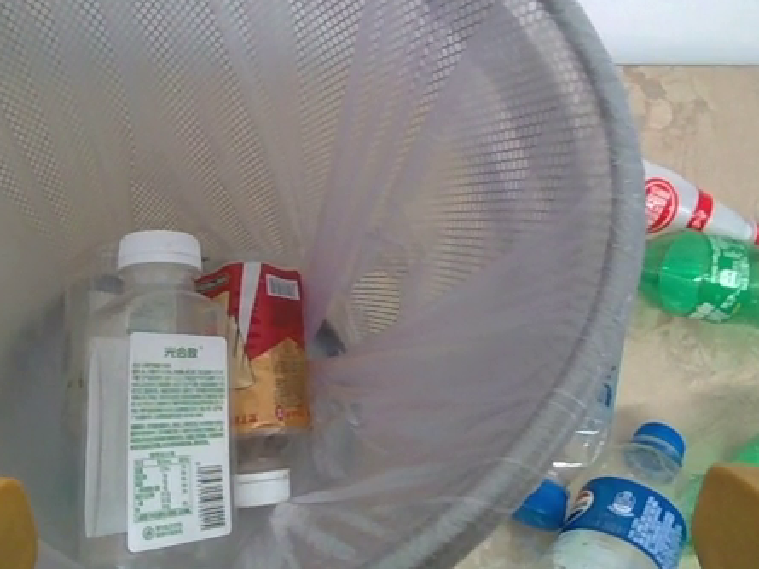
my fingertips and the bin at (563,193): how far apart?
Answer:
12 centimeters
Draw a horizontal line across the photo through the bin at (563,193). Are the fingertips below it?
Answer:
yes
